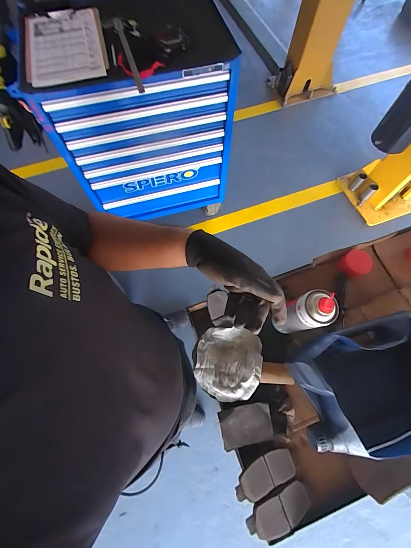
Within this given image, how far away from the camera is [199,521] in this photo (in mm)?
1199

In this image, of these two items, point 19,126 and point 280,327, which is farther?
point 19,126

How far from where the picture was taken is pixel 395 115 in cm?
119.5

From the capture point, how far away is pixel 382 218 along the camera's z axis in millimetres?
1679

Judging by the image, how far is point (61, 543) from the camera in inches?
7.89

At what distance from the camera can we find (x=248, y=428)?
56.6 cm

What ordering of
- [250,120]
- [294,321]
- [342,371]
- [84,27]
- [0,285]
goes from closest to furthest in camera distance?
[0,285]
[294,321]
[342,371]
[84,27]
[250,120]

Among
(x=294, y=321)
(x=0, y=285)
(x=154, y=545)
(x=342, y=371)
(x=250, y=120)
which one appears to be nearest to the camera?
(x=0, y=285)

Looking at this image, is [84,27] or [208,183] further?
[208,183]

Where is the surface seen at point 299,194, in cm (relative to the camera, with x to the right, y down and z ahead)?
(62.4, -53.0, 173.4)

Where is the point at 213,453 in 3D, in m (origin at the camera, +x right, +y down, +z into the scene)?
(0.039, 0.818, 1.285)

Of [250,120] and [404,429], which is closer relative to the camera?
[404,429]

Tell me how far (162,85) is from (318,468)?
1.122 meters

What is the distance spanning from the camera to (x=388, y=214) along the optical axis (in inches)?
67.49

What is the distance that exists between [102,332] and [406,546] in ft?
5.374

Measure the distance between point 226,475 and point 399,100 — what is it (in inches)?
74.00

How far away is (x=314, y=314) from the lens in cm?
48.1

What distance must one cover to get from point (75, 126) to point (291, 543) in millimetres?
1838

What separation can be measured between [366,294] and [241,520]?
3.713 ft

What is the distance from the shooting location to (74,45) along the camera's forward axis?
0.842 metres

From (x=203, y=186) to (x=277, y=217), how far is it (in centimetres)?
58.5

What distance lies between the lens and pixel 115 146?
3.459 feet

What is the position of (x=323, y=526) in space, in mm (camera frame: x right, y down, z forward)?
(493, 1053, 1197)
